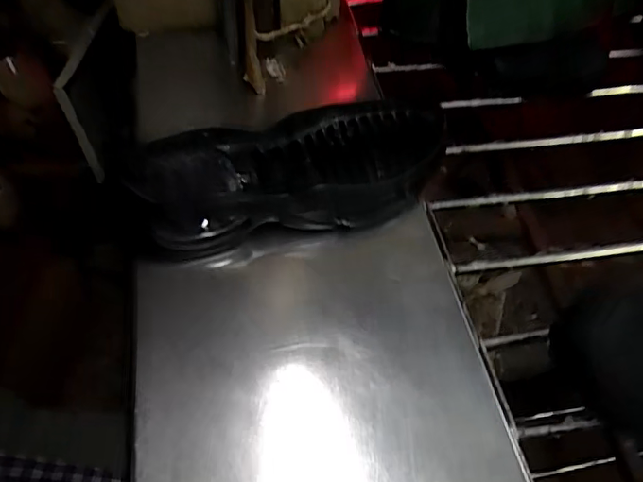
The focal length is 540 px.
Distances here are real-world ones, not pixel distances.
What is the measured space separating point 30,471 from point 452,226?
1.895 feet

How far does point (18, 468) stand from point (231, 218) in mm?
269

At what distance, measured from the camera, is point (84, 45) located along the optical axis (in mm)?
788

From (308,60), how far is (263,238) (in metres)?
0.280

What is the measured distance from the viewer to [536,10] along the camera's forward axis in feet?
2.045

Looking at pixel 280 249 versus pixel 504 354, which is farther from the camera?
pixel 504 354

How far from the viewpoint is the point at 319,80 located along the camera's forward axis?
0.629 metres

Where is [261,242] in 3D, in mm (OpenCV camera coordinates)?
(-48, 1, 432)

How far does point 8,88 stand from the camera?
88.6 cm

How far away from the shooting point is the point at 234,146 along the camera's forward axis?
44.0 centimetres

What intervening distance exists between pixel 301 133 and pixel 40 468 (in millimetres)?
350

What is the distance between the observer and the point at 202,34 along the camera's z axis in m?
0.558

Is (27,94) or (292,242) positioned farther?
(27,94)

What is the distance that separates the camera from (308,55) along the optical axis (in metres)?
0.612

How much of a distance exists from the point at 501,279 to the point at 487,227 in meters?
0.089

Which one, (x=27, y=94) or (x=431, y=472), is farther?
(x=27, y=94)

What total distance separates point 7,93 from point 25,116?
4.5 cm

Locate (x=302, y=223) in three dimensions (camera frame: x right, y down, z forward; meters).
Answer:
(-0.015, -0.014, 0.427)

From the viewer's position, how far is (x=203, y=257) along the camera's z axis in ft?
1.370

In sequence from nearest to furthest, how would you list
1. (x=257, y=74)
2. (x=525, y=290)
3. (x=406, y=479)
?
(x=406, y=479), (x=257, y=74), (x=525, y=290)

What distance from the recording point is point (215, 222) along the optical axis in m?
0.406

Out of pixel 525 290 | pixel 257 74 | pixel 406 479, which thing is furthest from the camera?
pixel 525 290

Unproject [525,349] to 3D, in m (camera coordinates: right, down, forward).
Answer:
(0.247, 0.131, 0.653)
